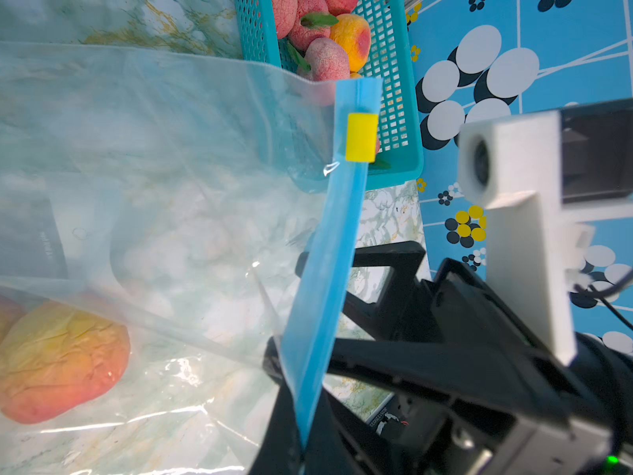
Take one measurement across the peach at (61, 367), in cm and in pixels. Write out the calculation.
Real size ≈ 6.9 cm
Opposite edges: (35, 309), (79, 404)
Size in pixels = √((79 − 35)² + (404 − 309)²) = 105 px
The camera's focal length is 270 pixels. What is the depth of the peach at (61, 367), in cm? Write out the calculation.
Depth = focal length × real size ÷ size in pixels = 270 × 6.9 ÷ 105 = 17.7 cm
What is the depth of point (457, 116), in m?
0.572
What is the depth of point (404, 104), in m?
0.406
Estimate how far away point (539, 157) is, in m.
0.086
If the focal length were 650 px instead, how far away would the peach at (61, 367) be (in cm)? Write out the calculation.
Depth = focal length × real size ÷ size in pixels = 650 × 6.9 ÷ 105 = 42.7 cm
